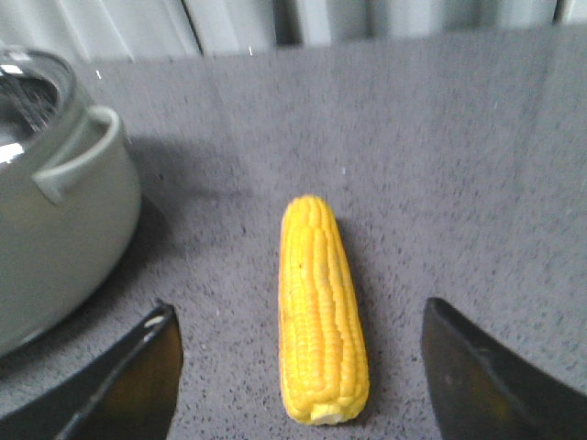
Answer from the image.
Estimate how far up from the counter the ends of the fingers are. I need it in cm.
16.8

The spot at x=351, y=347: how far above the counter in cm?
4.3

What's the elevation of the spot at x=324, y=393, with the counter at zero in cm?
4.5

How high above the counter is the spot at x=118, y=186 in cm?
6.5

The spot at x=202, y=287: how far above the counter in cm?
0.0

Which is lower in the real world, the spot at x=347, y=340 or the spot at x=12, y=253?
spot at x=347, y=340

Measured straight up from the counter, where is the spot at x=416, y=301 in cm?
0.0

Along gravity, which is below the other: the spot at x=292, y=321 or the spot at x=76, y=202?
spot at x=292, y=321

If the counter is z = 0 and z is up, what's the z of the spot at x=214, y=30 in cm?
2.6

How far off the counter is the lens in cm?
27.3

